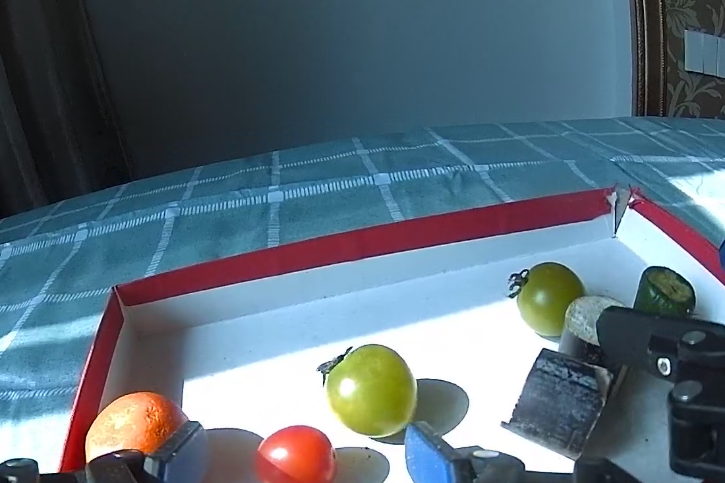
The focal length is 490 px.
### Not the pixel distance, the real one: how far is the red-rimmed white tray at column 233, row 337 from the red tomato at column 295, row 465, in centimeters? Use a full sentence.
The red-rimmed white tray at column 233, row 337 and the red tomato at column 295, row 465 are 10.8 cm apart.

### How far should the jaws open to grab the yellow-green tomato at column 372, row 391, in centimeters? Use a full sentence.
From the image, the width of the yellow-green tomato at column 372, row 391 is estimated at 3.2 cm.

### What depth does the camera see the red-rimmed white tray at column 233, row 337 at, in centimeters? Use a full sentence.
The camera sees the red-rimmed white tray at column 233, row 337 at a depth of 25.1 cm.

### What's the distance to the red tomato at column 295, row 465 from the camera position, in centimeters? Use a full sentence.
Looking through the camera, the red tomato at column 295, row 465 is about 15.5 cm away.

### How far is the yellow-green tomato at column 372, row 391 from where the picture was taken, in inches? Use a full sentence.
The yellow-green tomato at column 372, row 391 lies at roughly 6.7 in from the camera.

